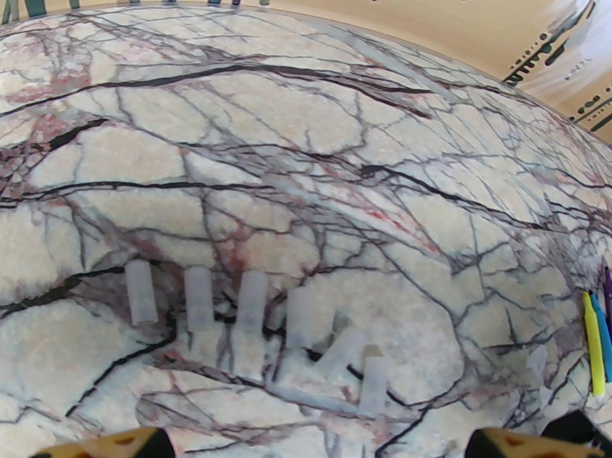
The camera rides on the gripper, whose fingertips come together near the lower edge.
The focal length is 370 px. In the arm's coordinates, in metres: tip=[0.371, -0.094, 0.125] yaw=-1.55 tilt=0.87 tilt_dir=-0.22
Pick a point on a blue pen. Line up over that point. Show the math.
Blue pen: pixel (607, 349)
Going straight down, the gripper lands at: (246, 422)
Gap right in the image: about 0.392 m
Gap up in the image: about 0.031 m
Image right, in the arm's axes = (cos(yaw), sin(yaw)) = (cos(-1.55), sin(-1.55)) = (0.021, -1.000)
Image up, in the arm's axes = (-sin(yaw), cos(yaw)) = (1.000, 0.021)
Move = gap right * image right + gap up * image up = 0.392 * (0.021, -1.000) + 0.031 * (1.000, 0.021) = (0.039, -0.391) m
Target = tip + move = (0.371, -0.094) + (0.039, -0.391) = (0.410, -0.485) m
Distance to move = sqrt(0.039^2 + (-0.391)^2) = 0.393 m
Lined up already (within 0.02 m)? 0.393 >= 0.02, so no
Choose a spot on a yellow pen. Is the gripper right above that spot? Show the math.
Yellow pen: pixel (589, 316)
Going straight down, the gripper lands at: (246, 422)
Gap right in the image: about 0.356 m
Gap up in the image: about 0.071 m
Image right, in the arm's axes = (cos(yaw), sin(yaw)) = (cos(-1.55), sin(-1.55)) = (0.021, -1.000)
Image up, in the arm's axes = (-sin(yaw), cos(yaw)) = (1.000, 0.021)
Move = gap right * image right + gap up * image up = 0.356 * (0.021, -1.000) + 0.071 * (1.000, 0.021) = (0.078, -0.355) m
Target = tip + move = (0.371, -0.094) + (0.078, -0.355) = (0.449, -0.449) m
Distance to move = sqrt(0.078^2 + (-0.355)^2) = 0.363 m
Lined up (within 0.02 m)? 0.363 >= 0.02, so no
